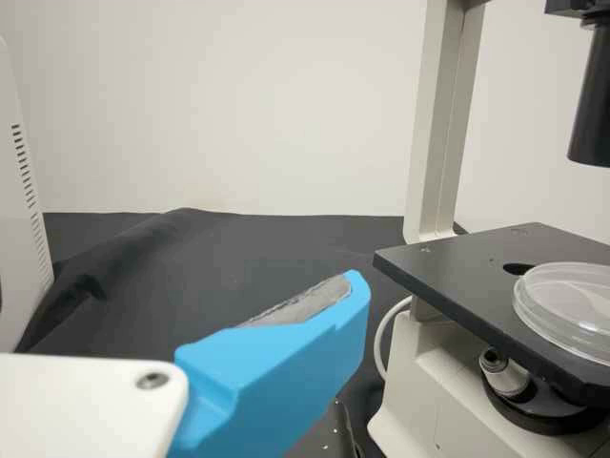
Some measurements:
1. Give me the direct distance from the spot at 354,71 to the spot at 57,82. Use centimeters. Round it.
Approximately 66 centimeters.
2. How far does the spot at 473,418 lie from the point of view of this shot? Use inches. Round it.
Roughly 11 inches.
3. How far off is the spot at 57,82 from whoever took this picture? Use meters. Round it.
Around 0.94 meters.
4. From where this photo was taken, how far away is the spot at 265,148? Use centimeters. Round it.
About 96 centimeters from the camera.
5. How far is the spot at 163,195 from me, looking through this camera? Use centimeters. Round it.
I'd say 102 centimeters.
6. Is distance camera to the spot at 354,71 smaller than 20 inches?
Nope
